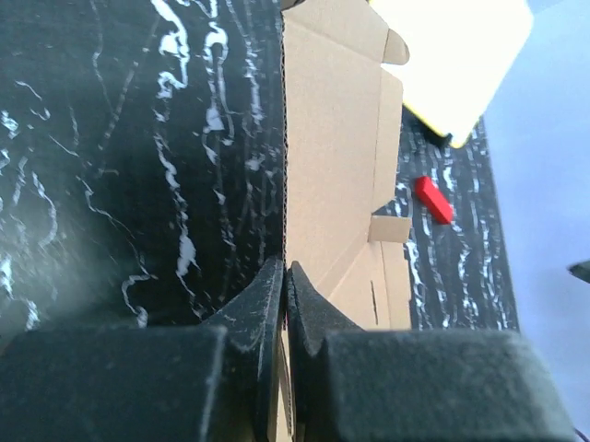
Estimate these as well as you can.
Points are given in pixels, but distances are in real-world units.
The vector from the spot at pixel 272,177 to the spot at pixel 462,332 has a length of 29.3 cm.
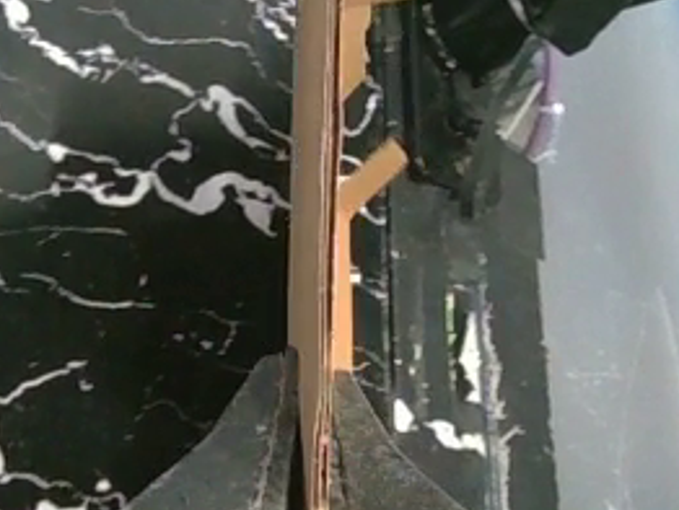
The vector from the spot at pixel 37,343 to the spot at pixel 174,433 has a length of 6.3 cm.
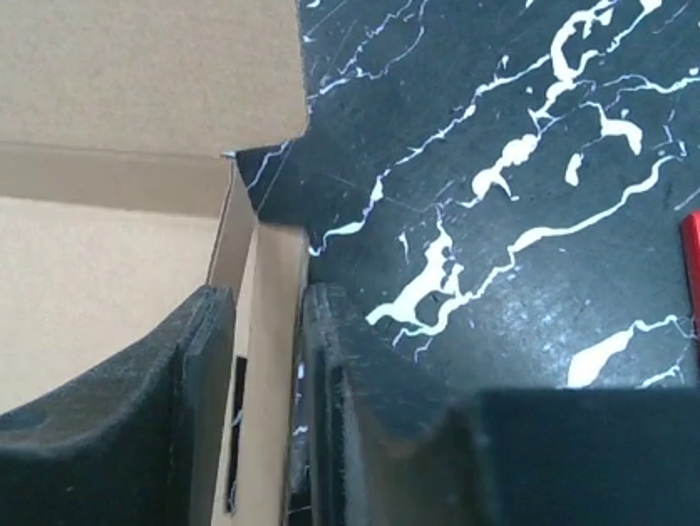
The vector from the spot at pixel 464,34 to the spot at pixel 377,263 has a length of 9.3 cm.
